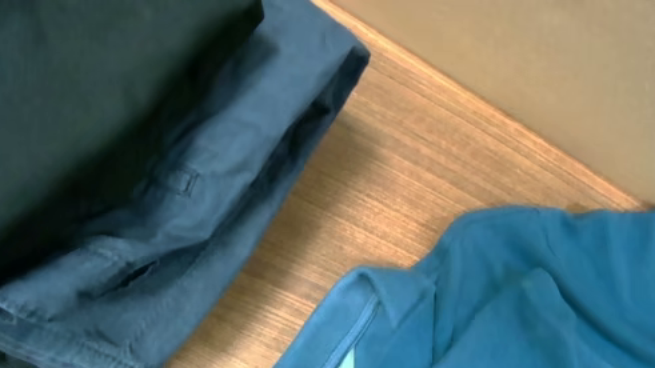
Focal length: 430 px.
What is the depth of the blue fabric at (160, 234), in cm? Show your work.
Actual span ≈ 22.8 cm
Edge pixels: (32, 362), (357, 40)
Span in the image = √((357 - 32)² + (362 - 40)²) = 458 px
Depth = focal length · actual span / span in the image = 430 · 22.8 / 458 = 21.4 cm
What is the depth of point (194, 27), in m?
0.189
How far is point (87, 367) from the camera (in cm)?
20.6
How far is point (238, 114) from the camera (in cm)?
22.0
